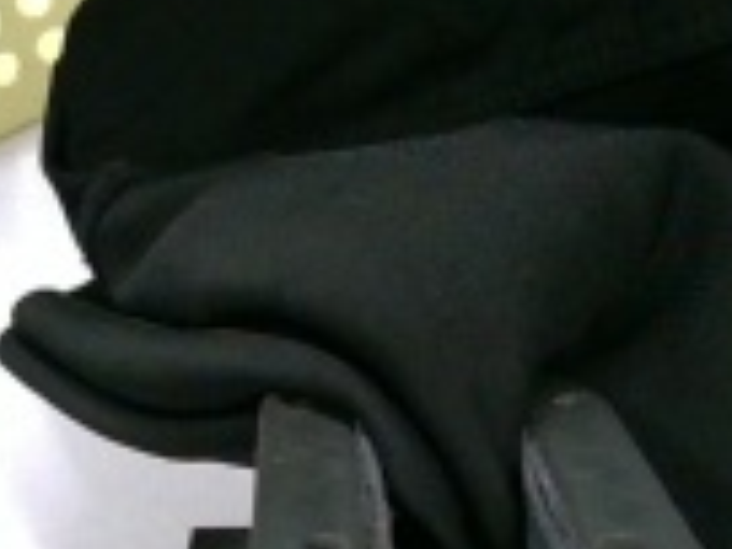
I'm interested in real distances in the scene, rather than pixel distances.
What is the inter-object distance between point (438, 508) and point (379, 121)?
65mm

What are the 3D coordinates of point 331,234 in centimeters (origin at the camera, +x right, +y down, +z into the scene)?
(-0.3, -0.4, 11.1)

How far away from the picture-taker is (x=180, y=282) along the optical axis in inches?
4.69

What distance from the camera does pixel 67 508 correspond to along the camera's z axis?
0.246 metres

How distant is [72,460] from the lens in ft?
0.836

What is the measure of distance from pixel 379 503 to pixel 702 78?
7.1 cm

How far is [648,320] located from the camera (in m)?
0.124

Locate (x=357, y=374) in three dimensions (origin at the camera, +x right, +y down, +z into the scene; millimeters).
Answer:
(-1, 9, 103)

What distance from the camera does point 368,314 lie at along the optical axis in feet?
0.335

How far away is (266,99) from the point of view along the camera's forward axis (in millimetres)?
147

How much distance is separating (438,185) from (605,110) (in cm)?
3.5

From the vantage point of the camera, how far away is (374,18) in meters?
0.146

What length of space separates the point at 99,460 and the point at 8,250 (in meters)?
0.076

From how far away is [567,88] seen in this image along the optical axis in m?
0.139

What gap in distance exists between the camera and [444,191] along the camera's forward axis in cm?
11.4

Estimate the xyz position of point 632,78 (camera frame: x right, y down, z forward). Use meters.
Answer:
(0.030, -0.022, 0.137)

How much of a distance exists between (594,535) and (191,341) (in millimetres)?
51
